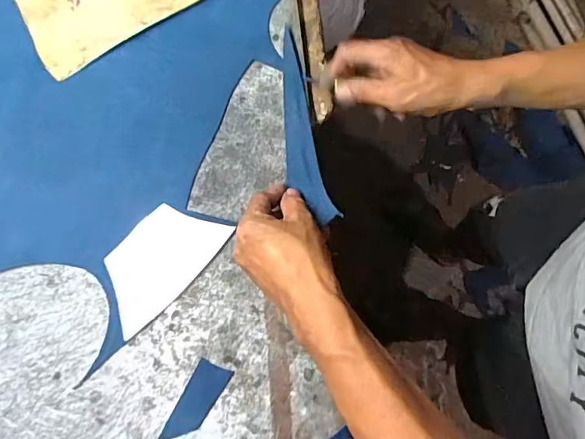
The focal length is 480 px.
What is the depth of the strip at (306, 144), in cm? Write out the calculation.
Edges: (285, 33), (331, 221)
Physical span ≈ 19.2 cm
Span in pixels = sqrt((331 - 285)^2 + (221 - 33)^2) = 194 px
Distance from the camera = focal length * physical span / span in pixels = 480 * 19.2 / 194 = 47.5 cm
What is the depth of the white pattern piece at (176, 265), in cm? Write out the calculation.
Edges: (231, 225), (122, 338)
Physical span ≈ 14.7 cm
Span in pixels = sqrt((231 - 122)^2 + (338 - 225)^2) = 157 px
Distance from the camera = focal length * physical span / span in pixels = 480 * 14.7 / 157 = 44.9 cm
